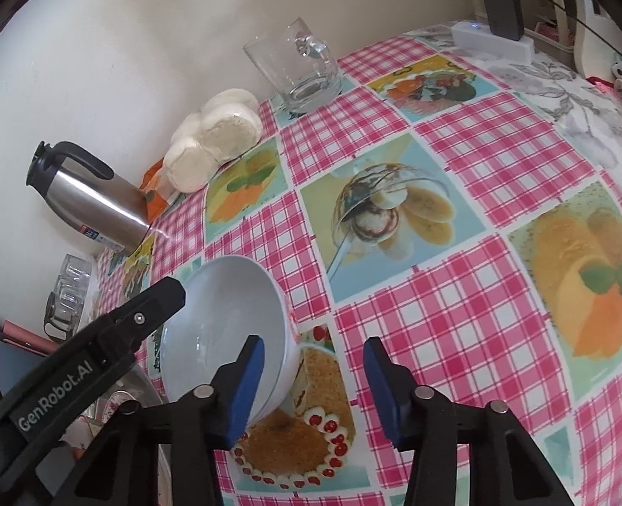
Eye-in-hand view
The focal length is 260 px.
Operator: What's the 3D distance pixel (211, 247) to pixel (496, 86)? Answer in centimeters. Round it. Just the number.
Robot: 35
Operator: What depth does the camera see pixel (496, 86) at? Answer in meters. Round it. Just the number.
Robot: 0.18
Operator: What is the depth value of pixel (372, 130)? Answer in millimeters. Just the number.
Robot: 225
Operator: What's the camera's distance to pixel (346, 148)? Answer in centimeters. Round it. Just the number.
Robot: 23
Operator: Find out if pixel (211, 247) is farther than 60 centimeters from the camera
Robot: Nope.
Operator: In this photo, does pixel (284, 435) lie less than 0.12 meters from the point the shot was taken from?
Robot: Nope.
